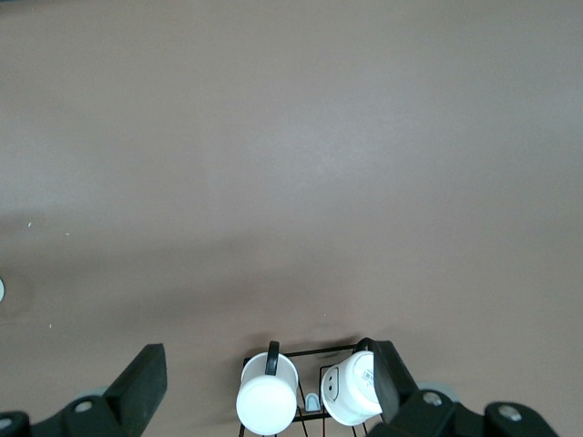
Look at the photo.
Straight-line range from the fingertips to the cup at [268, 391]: 38 cm.
